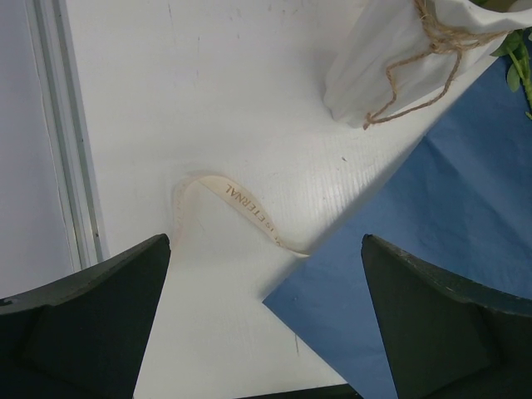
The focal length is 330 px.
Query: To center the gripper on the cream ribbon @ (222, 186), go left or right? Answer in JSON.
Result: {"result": "left"}
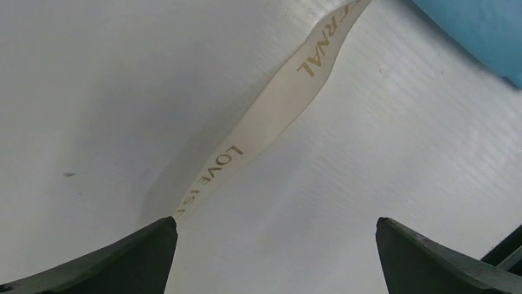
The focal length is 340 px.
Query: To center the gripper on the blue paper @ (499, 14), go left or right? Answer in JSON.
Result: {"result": "right"}
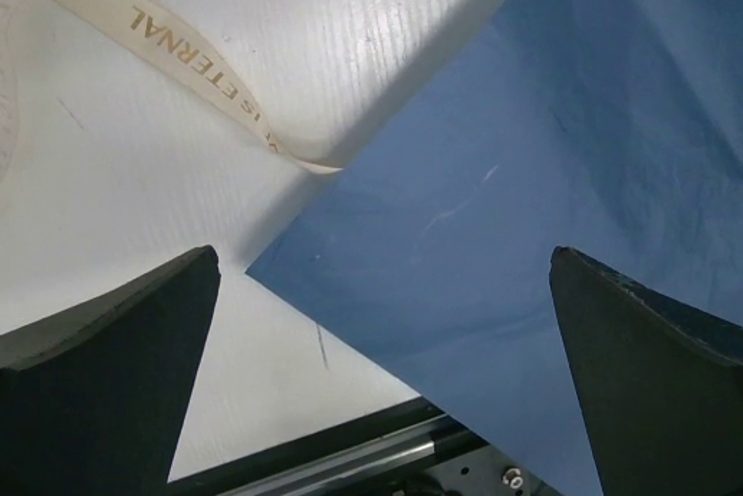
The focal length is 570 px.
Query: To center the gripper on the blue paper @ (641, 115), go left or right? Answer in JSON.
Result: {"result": "right"}
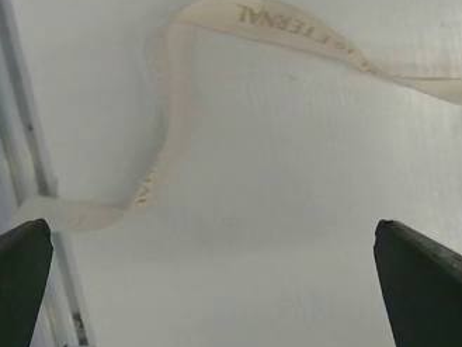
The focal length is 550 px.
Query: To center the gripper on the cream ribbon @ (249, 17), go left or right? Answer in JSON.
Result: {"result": "right"}
